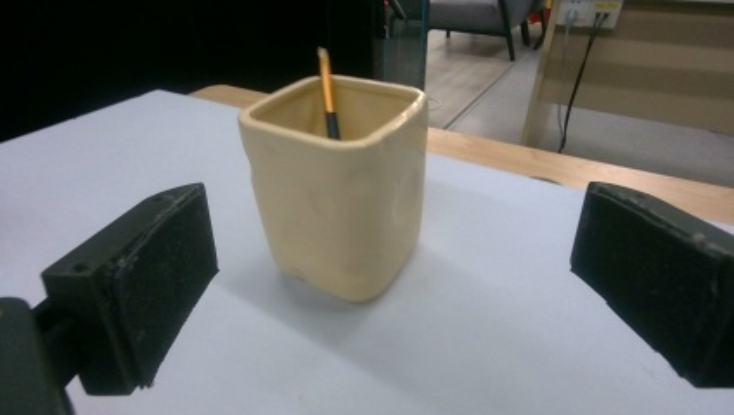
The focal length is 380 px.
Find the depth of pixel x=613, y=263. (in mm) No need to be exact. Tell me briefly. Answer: Roughly 79mm from the viewpoint.
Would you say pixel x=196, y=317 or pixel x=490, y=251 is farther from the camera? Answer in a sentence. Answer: Pixel x=490, y=251 lies farther out.
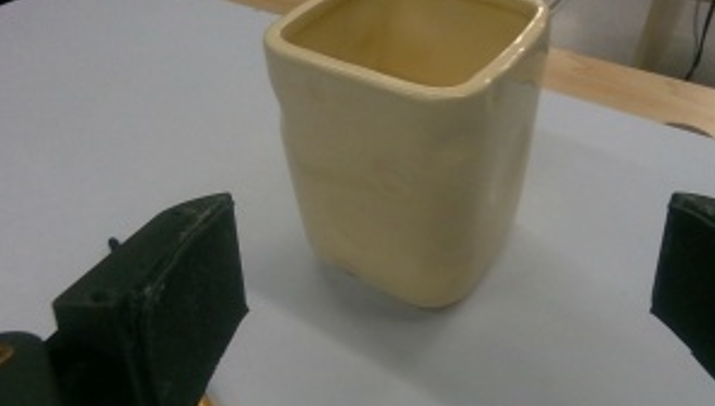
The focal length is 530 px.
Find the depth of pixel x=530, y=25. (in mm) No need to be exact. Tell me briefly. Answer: Roughly 179mm from the viewpoint.
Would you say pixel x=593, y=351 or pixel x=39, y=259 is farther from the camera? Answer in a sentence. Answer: Pixel x=39, y=259 lies farther out.
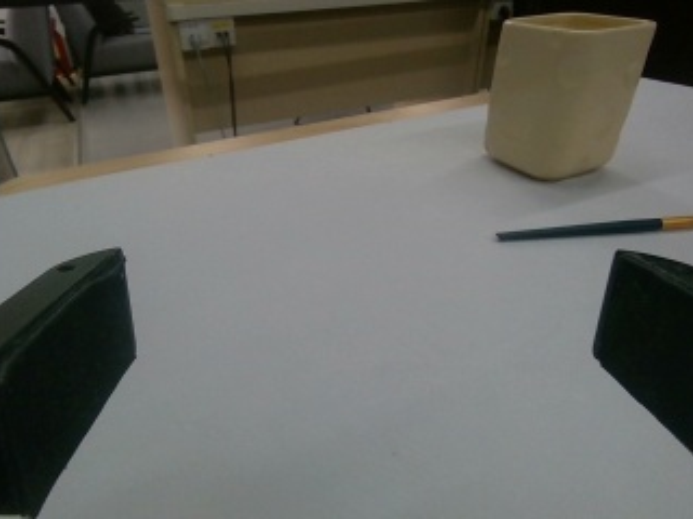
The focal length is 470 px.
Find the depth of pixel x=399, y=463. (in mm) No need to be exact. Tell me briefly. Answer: Roughly 179mm from the viewpoint.
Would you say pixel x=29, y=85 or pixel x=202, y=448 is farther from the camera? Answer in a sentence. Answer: Pixel x=29, y=85 lies farther out.
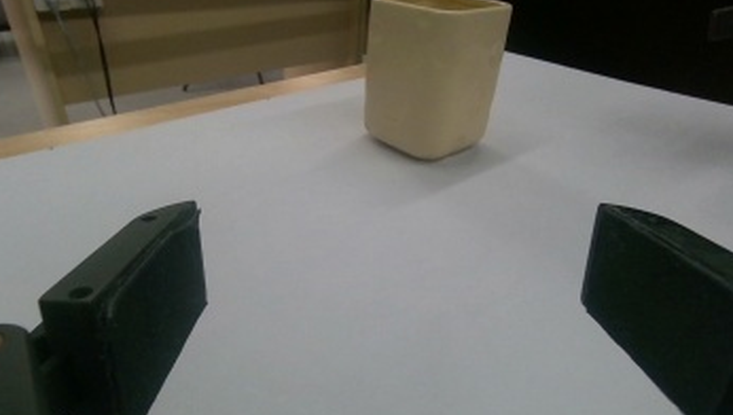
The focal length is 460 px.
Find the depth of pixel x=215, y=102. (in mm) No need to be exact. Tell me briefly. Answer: Roughly 498mm from the viewpoint.
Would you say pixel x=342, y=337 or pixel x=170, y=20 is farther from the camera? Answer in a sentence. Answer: Pixel x=170, y=20 lies farther out.
